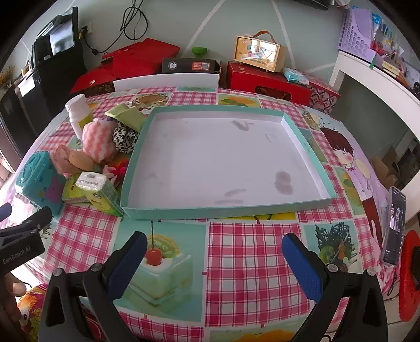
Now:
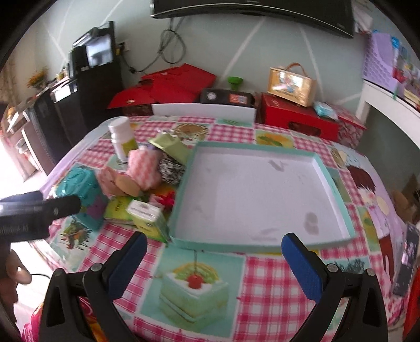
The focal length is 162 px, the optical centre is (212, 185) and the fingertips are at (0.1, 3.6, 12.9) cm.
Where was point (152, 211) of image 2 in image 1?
[99, 179]
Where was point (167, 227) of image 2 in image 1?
[119, 198]
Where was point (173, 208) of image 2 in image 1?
[125, 176]
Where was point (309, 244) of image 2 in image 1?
[283, 204]
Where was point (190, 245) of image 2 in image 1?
[144, 214]
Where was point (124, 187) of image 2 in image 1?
[77, 162]
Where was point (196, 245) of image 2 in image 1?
[151, 214]
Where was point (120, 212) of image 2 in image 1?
[75, 190]
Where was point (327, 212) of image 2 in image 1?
[301, 172]
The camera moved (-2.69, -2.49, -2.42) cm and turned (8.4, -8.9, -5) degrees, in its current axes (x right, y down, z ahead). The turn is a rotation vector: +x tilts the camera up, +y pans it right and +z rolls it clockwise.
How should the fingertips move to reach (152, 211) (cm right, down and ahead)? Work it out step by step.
In image 1: (99, 179)
Lens distortion: too large to triangulate
Depth ~ 18.7 cm
Right of the camera ~ -7.4 cm
Down from the camera ~ 3.1 cm
Offset = (right, down, depth) - fingertips = (-7.4, 3.1, 18.7) - (0.1, 3.6, 12.9) = (-7.5, -0.5, 5.8) cm
If I closed now, would that point be between the fingertips? no
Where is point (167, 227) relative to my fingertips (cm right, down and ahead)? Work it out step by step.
In image 1: (119, 198)
Lens distortion: too large to triangulate
Depth ~ 21.6 cm
Right of the camera ~ -6.3 cm
Down from the camera ~ 5.9 cm
Offset = (right, down, depth) - fingertips = (-6.3, 5.9, 21.6) - (0.1, 3.6, 12.9) = (-6.4, 2.3, 8.7) cm
If I closed now, would that point be between the fingertips? no
